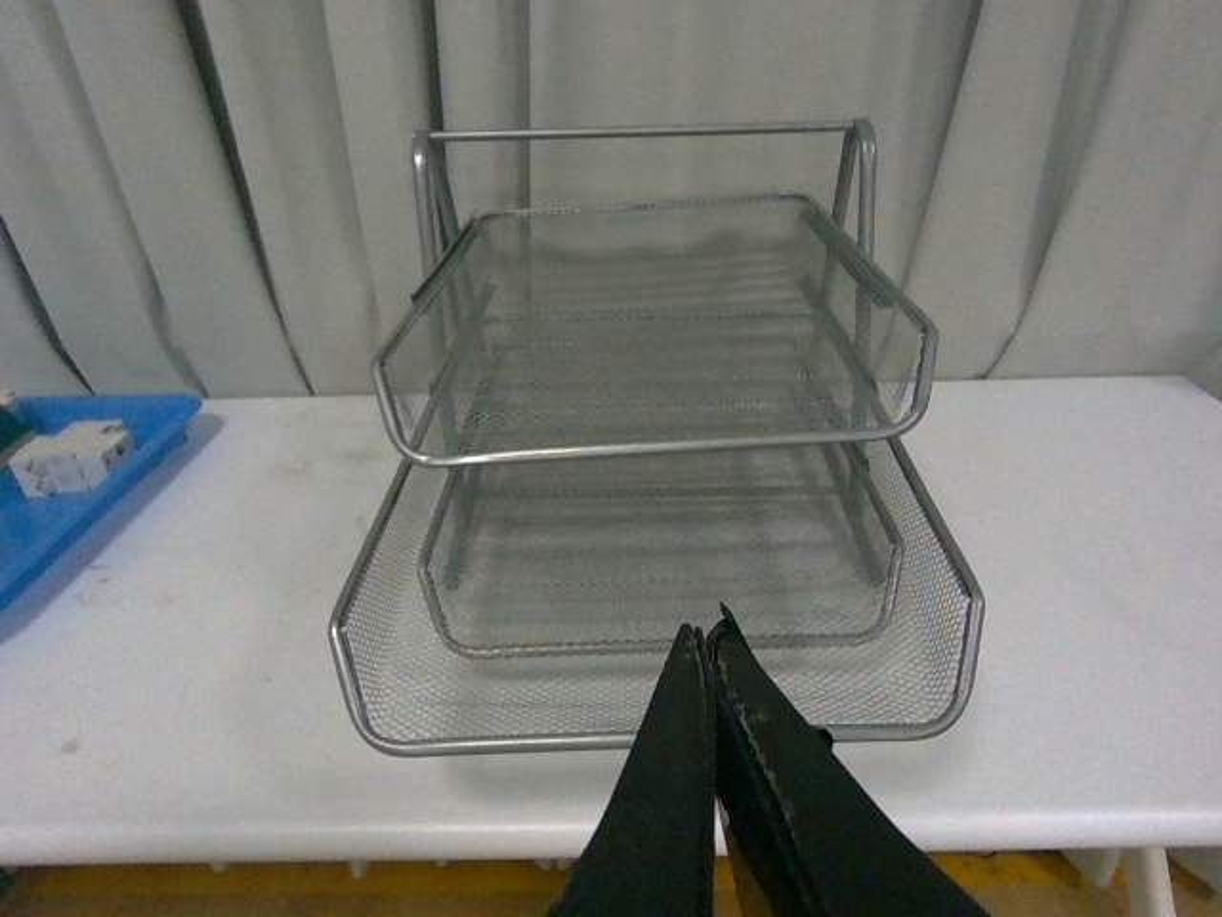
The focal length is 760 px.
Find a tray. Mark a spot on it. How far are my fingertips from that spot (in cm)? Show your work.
Where the fingertips would meet: pixel (671, 638), depth ≈ 10.0 cm
Tray: pixel (520, 367), depth ≈ 64.3 cm
Ahead = object depth - fingertip depth = 64.3 - 10.0 = 54.3 cm
Right of the fingertips ≈ -8.5 cm
Down from the fingertips ≈ -10.7 cm
Total distance = √(ahead² + right² + down²) = √(54.3² + (-8.5)² + (-10.7)²) = 56.0 cm
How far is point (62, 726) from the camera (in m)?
0.420
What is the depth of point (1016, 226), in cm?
63.1
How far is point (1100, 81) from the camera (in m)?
0.572
